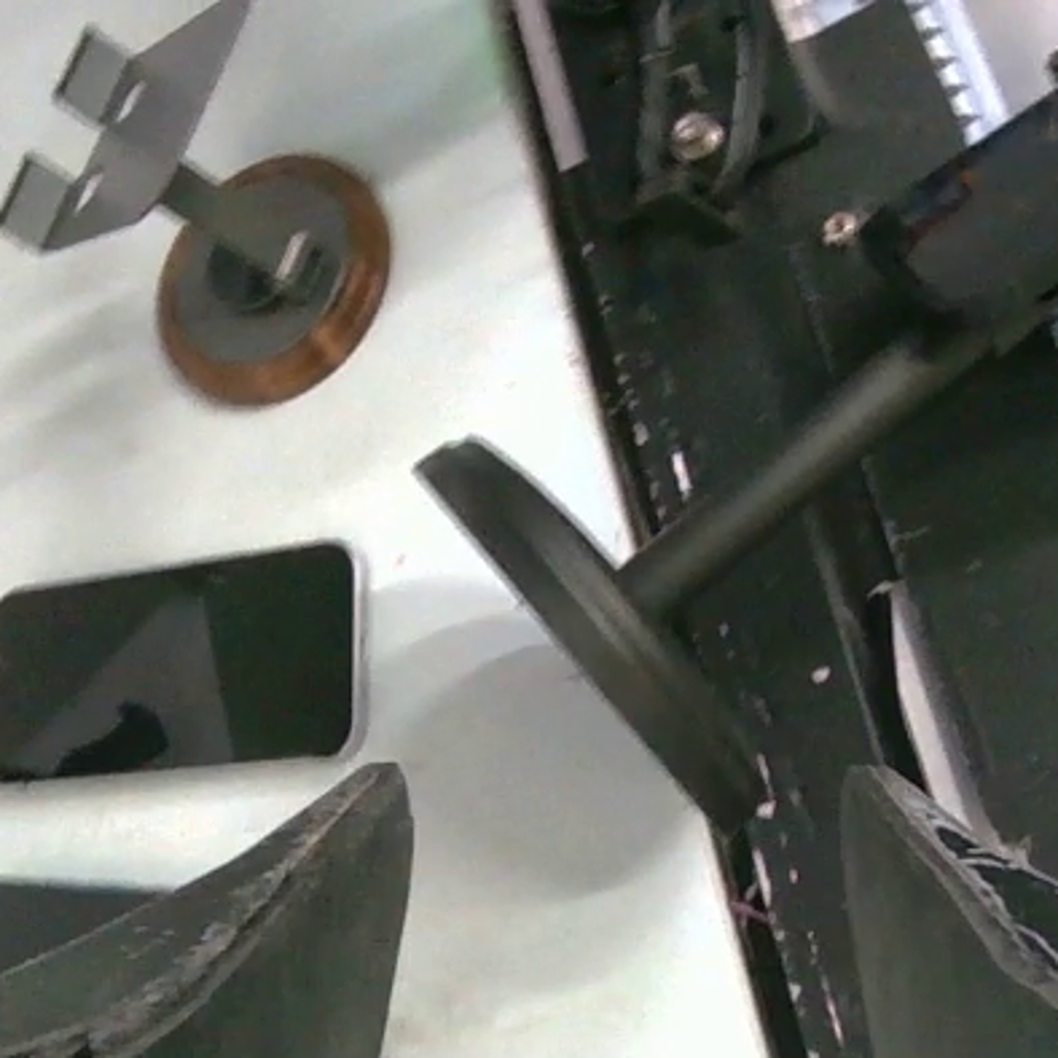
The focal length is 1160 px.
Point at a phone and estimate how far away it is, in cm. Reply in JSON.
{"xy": [170, 669], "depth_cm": 37.6}
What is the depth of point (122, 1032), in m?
0.07
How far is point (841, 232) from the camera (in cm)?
33.0
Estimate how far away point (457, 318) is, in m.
0.38
